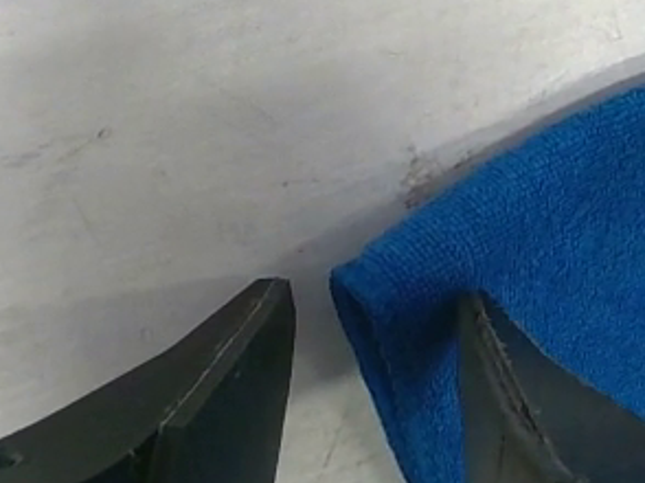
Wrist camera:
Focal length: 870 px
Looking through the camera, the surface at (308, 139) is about 6in away.
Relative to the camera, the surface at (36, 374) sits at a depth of 6in.
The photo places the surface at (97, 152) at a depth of 5in.
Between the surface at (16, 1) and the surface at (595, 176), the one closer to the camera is the surface at (16, 1).
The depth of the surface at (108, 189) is 6in.
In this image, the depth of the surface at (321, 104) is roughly 6in.
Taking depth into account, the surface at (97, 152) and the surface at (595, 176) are 3in apart.
